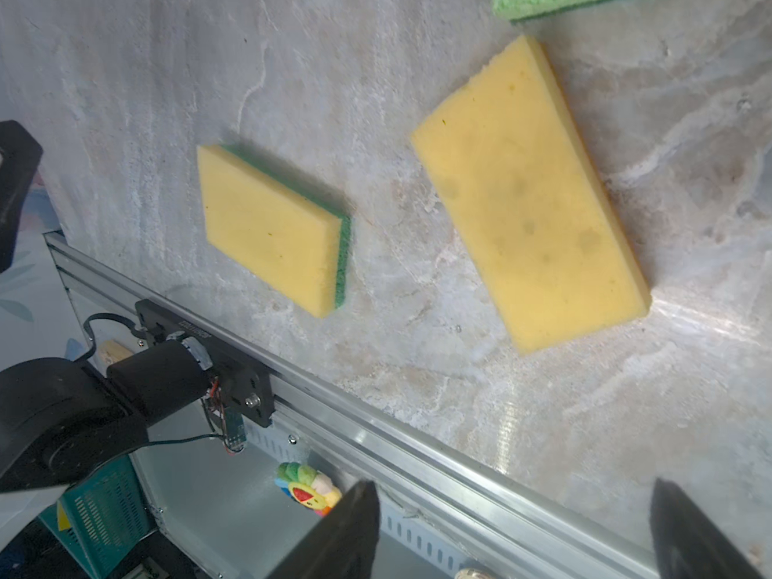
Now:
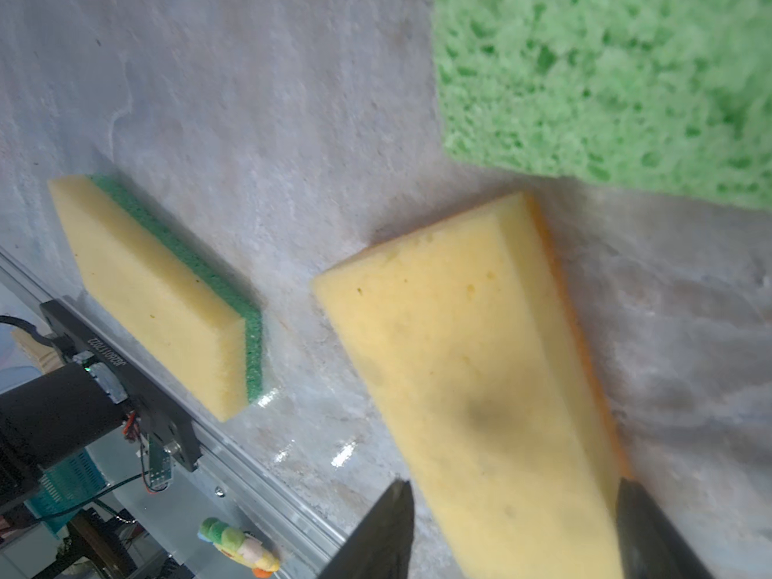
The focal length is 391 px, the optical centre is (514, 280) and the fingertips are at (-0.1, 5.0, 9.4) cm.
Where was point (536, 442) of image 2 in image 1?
[559, 183]
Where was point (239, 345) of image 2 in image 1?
[336, 243]
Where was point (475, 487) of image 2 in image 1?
[522, 249]
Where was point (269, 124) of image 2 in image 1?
[370, 58]
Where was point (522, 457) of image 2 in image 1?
[552, 201]
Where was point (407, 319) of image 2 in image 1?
[474, 129]
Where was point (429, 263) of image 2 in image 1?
[487, 80]
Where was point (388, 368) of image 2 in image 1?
[461, 177]
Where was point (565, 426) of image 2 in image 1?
[575, 163]
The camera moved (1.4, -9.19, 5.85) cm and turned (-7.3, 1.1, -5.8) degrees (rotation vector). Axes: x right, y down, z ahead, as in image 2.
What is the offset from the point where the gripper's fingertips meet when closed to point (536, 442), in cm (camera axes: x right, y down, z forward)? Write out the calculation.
Same point in image 1: (559, 183)
Lens distortion: small
With the camera's turn undone = (559, 183) rotated by (7.3, -1.1, 5.8) degrees = (566, 133)
Parallax in y = 133 - 442 = -309 px
Pixels from centre = 133 - 280 = -147 px
Depth = (focal length · move down - pixels from centre · move ahead) / parallax = (391 · (-9.19) - (-147) · 5.85) / (-309) = (-3593.29 - (-859.95)) / (-309) = -2733.34 / (-309) = 8.8 cm
Right of the camera ≈ 0.5 cm
Down from the camera ≈ 3.4 cm
From the fingertips = (right, down, depth) - fingertips = (0.5, 3.4, 8.8) - (-0.1, 5.0, 9.4) = (0.6, -1.6, -0.6) cm
If I closed now, would that point be between the fingertips? maybe
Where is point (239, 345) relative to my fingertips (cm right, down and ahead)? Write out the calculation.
Same point in image 1: (336, 243)
Lens distortion: small
With the camera's turn undone = (336, 243) rotated by (7.3, -1.1, 5.8) degrees = (330, 172)
Parallax in y = 172 - 345 = -173 px
Pixels from centre = 172 - 280 = -108 px
Depth = (focal length · move down - pixels from centre · move ahead) / parallax = (391 · (-9.19) - (-108) · 5.85) / (-173) = (-3593.29 - (-631.8)) / (-173) = -2961.49 / (-173) = 17.1 cm
Right of the camera ≈ -12.0 cm
Down from the camera ≈ 2.6 cm
From the fingertips = (right, down, depth) - fingertips = (-12.0, 2.6, 17.1) - (-0.1, 5.0, 9.4) = (-11.9, -2.4, 7.7) cm
If I closed now, would that point be between the fingertips? no
